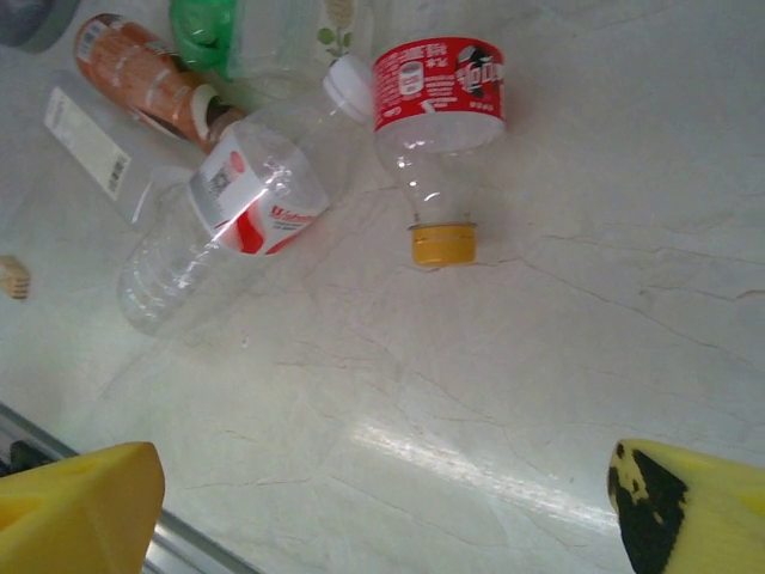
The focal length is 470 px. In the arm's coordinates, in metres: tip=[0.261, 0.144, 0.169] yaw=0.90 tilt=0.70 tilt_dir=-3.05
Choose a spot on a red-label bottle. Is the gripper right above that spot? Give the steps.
Red-label bottle: pixel (436, 101)
Where the gripper would land: (546, 365)
Error right in the image ≈ -0.029 m
Error up in the image ≈ 0.116 m
Image right, in the arm's axes = (cos(yaw), sin(yaw)) = (cos(0.90), sin(0.90)) = (0.622, 0.783)
Image up, in the arm's axes = (-sin(yaw), cos(yaw)) = (-0.783, 0.622)
Move = error right * image right + error up * image up = -0.029 * (0.622, 0.783) + 0.116 * (-0.783, 0.622) = (-0.109, 0.049) m
New position = tip + move = (0.261, 0.144) + (-0.109, 0.049) = (0.152, 0.193) m
Length of the move = sqrt((-0.109)^2 + 0.049^2) = 0.120 m
Lined up (within 0.02 m)? 0.120 >= 0.02, so no
